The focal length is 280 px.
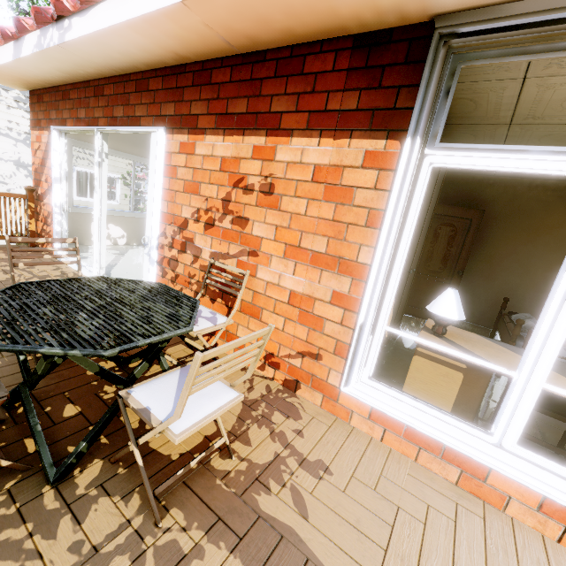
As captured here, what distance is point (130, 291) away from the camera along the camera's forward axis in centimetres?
207

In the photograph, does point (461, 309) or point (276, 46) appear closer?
point (461, 309)

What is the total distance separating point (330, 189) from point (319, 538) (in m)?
2.08

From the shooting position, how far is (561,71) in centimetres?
202

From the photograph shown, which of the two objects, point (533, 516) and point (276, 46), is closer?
point (533, 516)

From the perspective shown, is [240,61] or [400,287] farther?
[400,287]

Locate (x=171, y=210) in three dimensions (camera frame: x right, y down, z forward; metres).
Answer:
(-1.24, -0.80, 3.14)

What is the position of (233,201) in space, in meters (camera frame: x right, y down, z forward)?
(-0.45, -0.76, 2.62)

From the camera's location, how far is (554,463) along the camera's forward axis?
5.22 feet

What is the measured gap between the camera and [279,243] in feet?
7.85

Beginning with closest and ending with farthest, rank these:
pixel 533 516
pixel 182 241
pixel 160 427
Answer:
pixel 160 427
pixel 533 516
pixel 182 241

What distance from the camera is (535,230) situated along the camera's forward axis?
5.04 metres

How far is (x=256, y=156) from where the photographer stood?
2.43 metres

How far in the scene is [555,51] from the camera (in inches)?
55.4

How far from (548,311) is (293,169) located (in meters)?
1.86

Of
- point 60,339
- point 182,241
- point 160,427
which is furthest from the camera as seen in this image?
point 182,241

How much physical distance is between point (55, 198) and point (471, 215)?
706 centimetres

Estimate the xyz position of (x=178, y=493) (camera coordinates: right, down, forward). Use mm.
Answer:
(-549, 1101, 1483)

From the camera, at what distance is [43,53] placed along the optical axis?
3160 millimetres

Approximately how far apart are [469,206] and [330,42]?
4.87m

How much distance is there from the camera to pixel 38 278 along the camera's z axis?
155 inches

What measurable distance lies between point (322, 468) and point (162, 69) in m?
3.91

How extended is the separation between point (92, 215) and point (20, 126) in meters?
8.48
